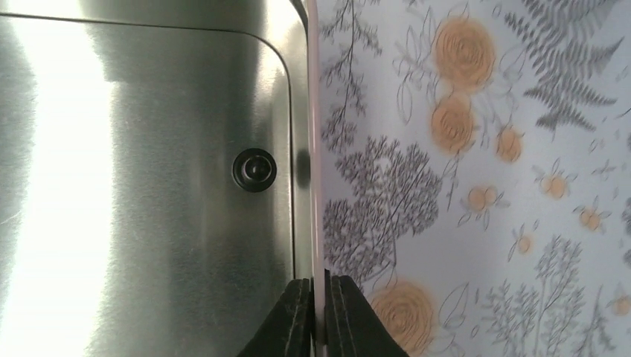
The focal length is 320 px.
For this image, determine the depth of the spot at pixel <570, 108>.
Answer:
19.5 cm
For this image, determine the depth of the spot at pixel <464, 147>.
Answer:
17.2 cm
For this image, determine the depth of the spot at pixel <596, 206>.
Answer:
20.0 cm
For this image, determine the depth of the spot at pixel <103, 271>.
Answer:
12.5 cm
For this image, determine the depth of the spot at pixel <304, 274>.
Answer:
14.1 cm
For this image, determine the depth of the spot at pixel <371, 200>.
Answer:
15.5 cm
